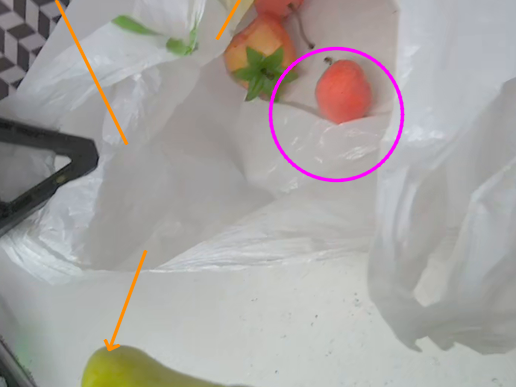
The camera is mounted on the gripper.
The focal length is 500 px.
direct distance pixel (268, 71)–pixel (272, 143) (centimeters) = 5.6
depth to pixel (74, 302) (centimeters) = 40.0
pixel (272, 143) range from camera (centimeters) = 40.2
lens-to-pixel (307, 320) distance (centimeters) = 33.5
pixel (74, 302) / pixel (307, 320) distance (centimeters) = 19.6
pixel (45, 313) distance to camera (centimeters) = 40.5
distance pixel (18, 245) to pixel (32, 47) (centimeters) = 48.7
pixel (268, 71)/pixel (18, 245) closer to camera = pixel (18, 245)
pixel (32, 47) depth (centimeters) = 66.0
